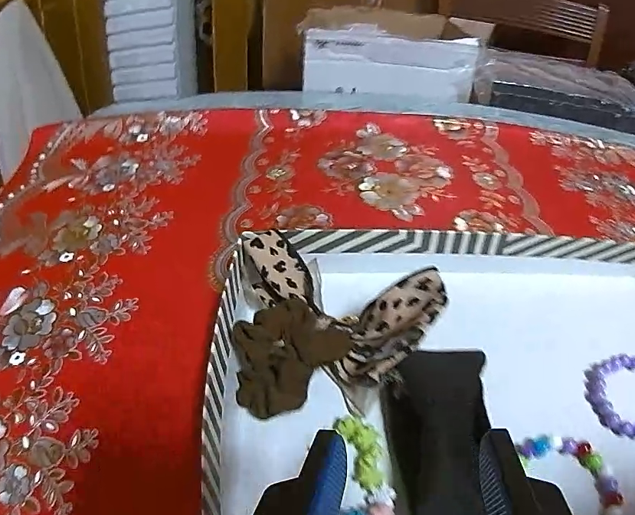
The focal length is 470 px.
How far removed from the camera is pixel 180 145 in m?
0.492

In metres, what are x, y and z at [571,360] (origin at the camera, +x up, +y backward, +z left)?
(-0.064, -0.265, -0.161)

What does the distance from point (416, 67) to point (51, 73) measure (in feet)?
2.642

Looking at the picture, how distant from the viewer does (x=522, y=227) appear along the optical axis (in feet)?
1.250

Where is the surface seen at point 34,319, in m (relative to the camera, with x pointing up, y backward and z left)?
(-0.036, -0.302, 0.213)

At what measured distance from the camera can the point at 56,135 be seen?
1.699 feet

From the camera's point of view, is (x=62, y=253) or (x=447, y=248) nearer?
(x=447, y=248)

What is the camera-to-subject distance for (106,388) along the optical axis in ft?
0.849

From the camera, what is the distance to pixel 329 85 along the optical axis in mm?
675

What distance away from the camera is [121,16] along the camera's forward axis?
0.955 m

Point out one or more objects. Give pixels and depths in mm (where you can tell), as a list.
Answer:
- black pouch [442, 444]: 191 mm
- striped-rim white tray [453, 245]: 312 mm
- multicoloured bracelet [581, 454]
- purple bead bracelet [633, 396]

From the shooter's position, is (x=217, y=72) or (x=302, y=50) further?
(x=217, y=72)

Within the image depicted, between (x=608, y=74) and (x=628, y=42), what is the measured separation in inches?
14.13

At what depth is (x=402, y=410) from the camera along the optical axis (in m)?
0.220

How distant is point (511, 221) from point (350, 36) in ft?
1.298

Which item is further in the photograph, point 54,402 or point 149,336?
point 149,336

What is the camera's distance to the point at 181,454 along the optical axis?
0.227 meters

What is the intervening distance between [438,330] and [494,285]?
6.5 cm
